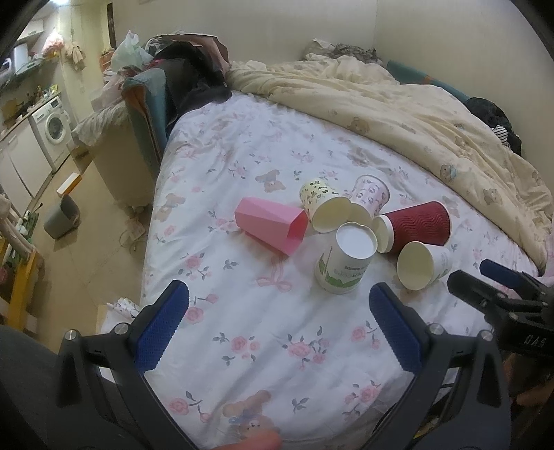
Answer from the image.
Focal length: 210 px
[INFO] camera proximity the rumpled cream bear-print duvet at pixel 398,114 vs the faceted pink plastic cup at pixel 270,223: the faceted pink plastic cup
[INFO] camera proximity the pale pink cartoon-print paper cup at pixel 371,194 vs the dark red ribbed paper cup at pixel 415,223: the dark red ribbed paper cup
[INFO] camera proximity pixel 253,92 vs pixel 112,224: pixel 253,92
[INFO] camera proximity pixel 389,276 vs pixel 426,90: pixel 389,276
